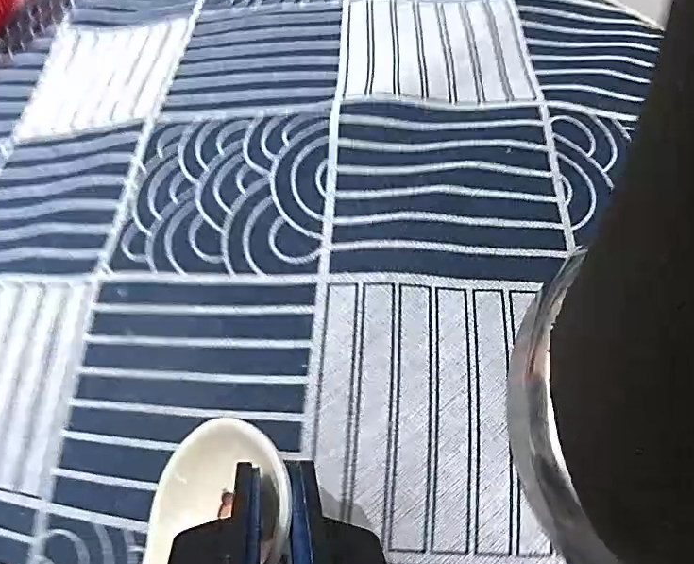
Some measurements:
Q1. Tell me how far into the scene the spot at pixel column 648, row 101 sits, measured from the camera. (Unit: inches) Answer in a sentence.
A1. The camera sees the spot at pixel column 648, row 101 at a depth of 3.2 in.

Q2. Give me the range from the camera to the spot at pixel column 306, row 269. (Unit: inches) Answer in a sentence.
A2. The distance from the camera to the spot at pixel column 306, row 269 is 6.7 in.

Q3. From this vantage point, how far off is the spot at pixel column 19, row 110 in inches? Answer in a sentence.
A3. The spot at pixel column 19, row 110 lies at roughly 9.3 in from the camera.

